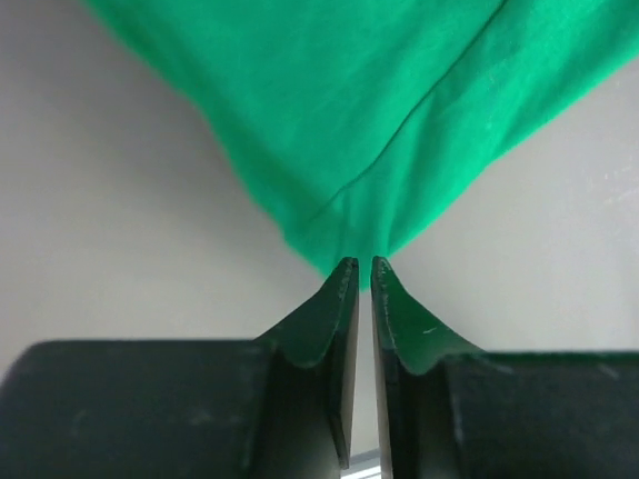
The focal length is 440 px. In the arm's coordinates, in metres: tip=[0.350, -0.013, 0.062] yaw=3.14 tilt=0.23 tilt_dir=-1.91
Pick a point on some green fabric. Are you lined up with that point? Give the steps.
Green fabric: pixel (367, 79)
Going straight down, the gripper lands at: (359, 218)
Error right in the picture ≈ 0.004 m
Error up in the picture ≈ 0.054 m
Picture right, in the arm's axes = (cos(yaw), sin(yaw)) = (cos(3.14), sin(3.14)) = (-1.000, 0.002)
Picture up, in the arm's axes = (-sin(yaw), cos(yaw)) = (-0.002, -1.000)
Move = error right × picture right + error up × picture up = 0.004 × (-1.000, 0.002) + 0.054 × (-0.002, -1.000) = (-0.004, -0.054) m
Target = tip + move = (0.350, -0.013) + (-0.004, -0.054) = (0.346, -0.067) m
Distance to move = √((-0.004)² + (-0.054)²) = 0.054 m
Lined up (within 0.02 m)? 0.054 ≥ 0.02, so no
